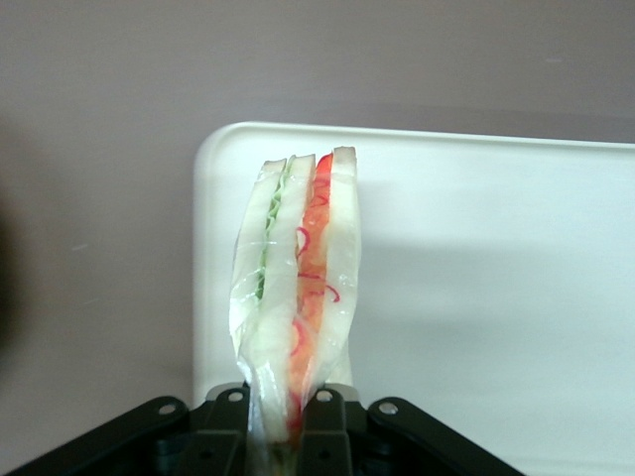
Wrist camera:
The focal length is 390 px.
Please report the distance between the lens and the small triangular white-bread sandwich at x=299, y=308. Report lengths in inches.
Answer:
Roughly 5.2 in.
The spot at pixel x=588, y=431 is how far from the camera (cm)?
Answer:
Roughly 30.0 cm.
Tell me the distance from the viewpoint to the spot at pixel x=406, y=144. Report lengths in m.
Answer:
Roughly 0.271 m.
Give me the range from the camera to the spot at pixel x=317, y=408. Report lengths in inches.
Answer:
Roughly 4.4 in.
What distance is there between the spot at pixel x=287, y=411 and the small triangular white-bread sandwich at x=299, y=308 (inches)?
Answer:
Roughly 1.3 in.
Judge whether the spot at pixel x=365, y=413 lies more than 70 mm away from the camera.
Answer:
Yes.
